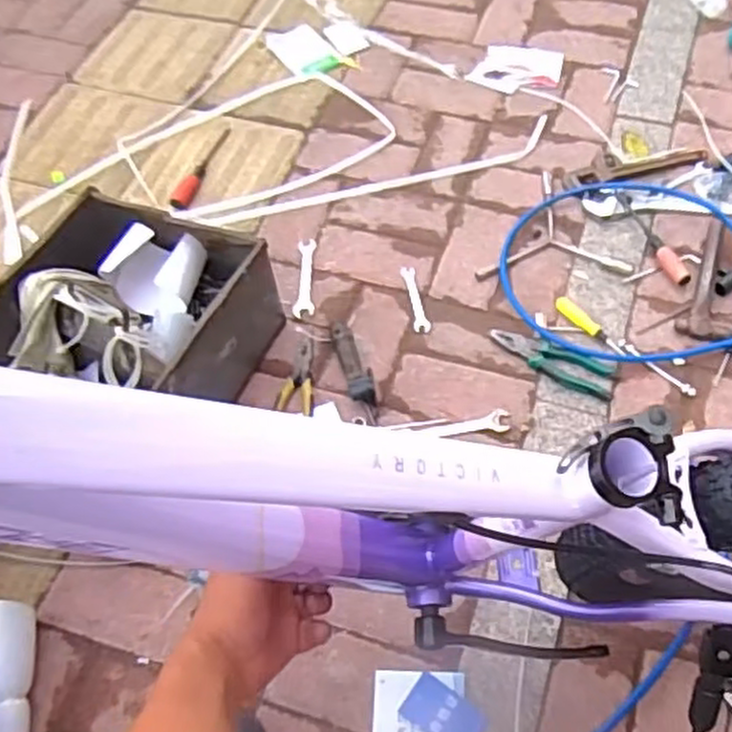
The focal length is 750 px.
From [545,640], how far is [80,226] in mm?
817

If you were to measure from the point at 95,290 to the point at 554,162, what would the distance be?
2.448ft

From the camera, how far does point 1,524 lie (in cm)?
37.8

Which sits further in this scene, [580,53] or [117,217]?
[580,53]

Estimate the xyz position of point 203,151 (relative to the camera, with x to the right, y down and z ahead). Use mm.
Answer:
(-275, -367, 1346)

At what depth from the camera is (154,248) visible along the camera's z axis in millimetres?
1093

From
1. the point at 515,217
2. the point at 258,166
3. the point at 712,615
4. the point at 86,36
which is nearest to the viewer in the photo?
the point at 712,615

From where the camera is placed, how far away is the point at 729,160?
1.20 meters

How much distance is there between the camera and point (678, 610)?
604 millimetres

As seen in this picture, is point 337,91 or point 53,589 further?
point 337,91

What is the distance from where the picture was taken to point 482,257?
1.16m

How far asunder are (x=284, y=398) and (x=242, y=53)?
31.90 inches

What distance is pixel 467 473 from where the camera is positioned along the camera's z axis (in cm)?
37.9

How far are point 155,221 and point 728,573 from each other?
2.837 feet

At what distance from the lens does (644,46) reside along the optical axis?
1392mm

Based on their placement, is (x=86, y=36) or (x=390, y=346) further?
(x=86, y=36)

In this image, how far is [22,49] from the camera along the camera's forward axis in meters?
1.56

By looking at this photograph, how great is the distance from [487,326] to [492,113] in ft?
1.53

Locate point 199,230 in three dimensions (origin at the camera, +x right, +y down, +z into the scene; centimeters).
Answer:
(-22.2, -18.2, 105.7)

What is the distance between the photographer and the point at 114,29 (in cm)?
157.7

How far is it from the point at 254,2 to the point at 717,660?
147.3 centimetres

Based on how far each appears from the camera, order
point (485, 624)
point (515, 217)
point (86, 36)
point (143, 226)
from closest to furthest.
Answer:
point (485, 624) < point (143, 226) < point (515, 217) < point (86, 36)

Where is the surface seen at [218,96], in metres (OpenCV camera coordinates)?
(-0.265, -0.494, 1.440)
